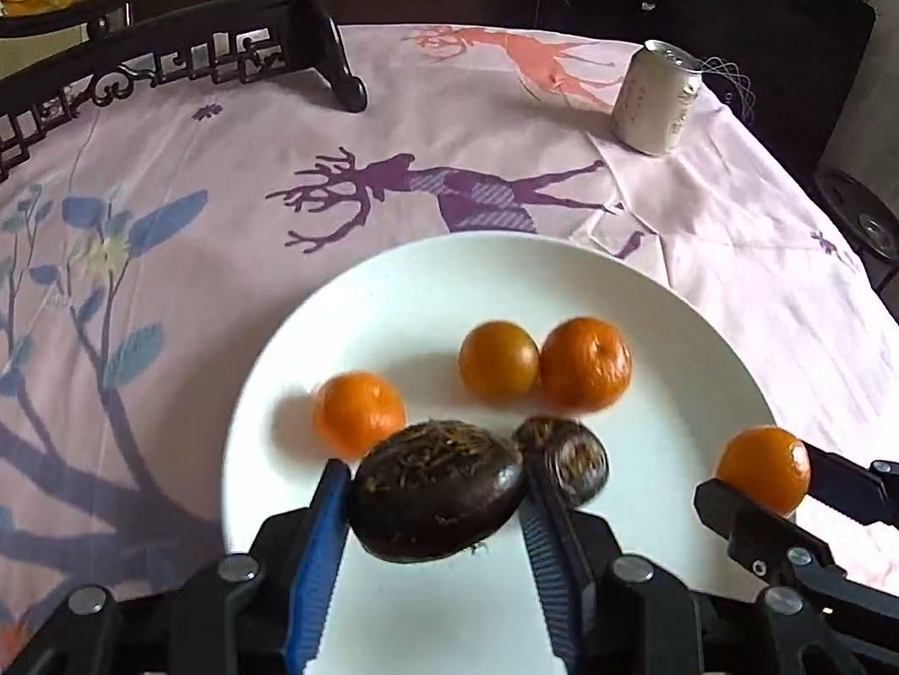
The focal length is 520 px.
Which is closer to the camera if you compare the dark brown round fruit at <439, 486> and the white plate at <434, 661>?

the dark brown round fruit

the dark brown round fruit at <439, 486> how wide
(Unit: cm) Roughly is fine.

4 centimeters

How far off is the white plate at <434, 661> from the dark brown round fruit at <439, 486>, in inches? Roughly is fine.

4 inches

